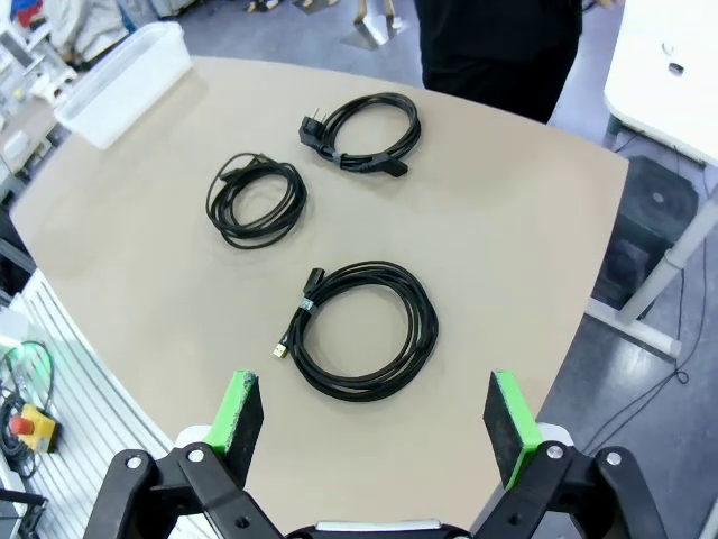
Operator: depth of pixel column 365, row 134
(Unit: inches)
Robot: About 21.8 in
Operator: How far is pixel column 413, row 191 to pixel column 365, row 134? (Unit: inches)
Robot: About 5.2 in
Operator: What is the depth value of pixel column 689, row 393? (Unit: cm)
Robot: About 100.1 cm
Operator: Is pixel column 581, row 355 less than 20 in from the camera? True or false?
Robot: False
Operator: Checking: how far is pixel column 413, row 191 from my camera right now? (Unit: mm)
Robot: About 490 mm
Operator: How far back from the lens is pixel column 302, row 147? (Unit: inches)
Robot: About 22.5 in
